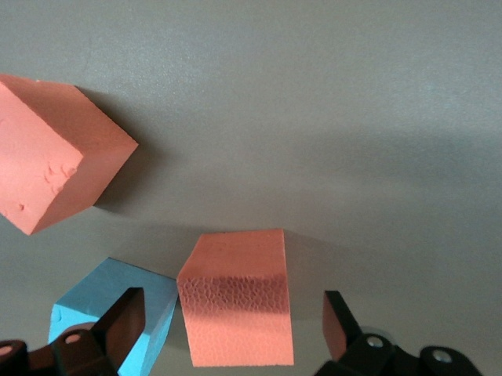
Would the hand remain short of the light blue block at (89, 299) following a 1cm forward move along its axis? Yes.
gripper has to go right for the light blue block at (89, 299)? No.
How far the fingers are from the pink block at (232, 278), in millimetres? 16
